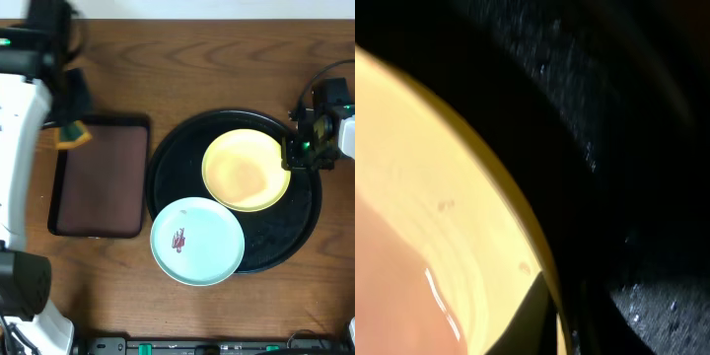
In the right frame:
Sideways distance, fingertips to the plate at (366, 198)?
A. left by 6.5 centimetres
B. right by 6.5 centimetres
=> A. left by 6.5 centimetres
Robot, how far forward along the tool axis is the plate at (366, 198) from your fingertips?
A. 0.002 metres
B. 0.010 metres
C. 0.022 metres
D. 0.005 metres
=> C. 0.022 metres
